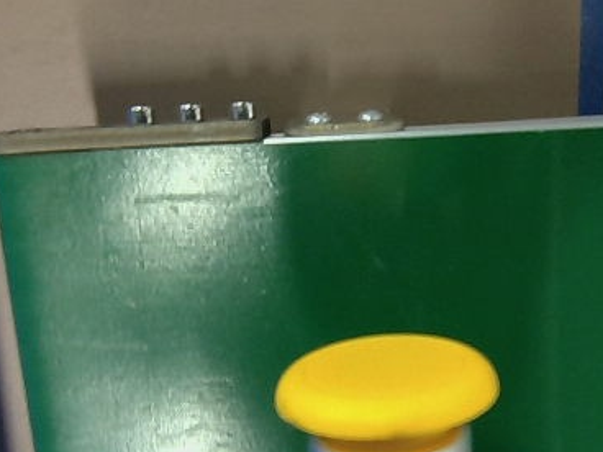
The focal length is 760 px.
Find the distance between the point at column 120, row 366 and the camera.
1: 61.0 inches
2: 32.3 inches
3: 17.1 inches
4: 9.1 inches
4
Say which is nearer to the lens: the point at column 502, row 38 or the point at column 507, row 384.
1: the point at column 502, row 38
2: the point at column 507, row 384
2
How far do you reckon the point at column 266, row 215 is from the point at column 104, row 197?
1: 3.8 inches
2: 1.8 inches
2
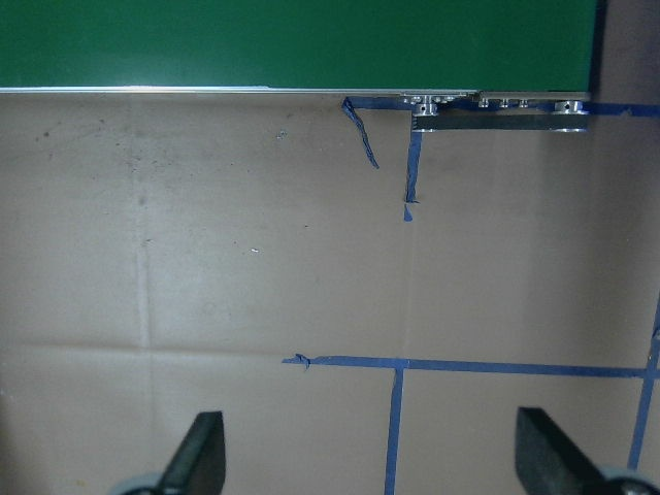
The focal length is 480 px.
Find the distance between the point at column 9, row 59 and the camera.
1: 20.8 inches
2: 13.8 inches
2
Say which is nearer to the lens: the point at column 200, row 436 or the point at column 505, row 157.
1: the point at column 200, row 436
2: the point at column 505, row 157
1
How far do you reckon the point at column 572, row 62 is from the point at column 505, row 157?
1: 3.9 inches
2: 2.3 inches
1
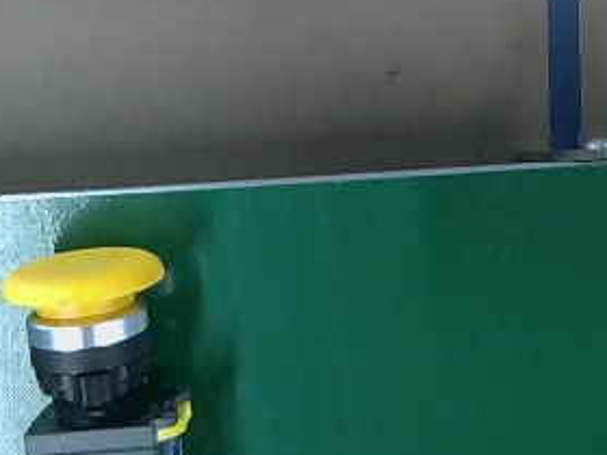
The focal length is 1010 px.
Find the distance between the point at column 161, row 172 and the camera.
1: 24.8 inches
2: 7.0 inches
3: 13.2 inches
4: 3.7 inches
3
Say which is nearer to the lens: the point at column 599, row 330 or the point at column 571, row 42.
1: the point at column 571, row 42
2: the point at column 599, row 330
2
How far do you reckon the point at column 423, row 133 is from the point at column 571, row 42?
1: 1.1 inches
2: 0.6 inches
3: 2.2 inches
3
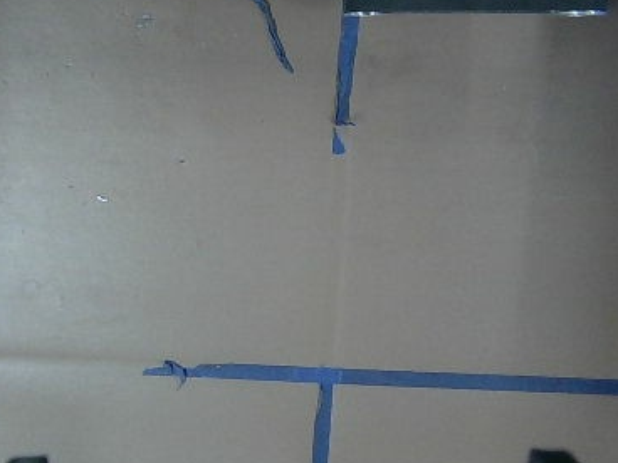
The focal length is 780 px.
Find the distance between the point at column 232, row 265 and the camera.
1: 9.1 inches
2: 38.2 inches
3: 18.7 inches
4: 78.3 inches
3
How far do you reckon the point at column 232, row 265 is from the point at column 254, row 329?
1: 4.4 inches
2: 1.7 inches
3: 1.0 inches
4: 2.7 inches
2
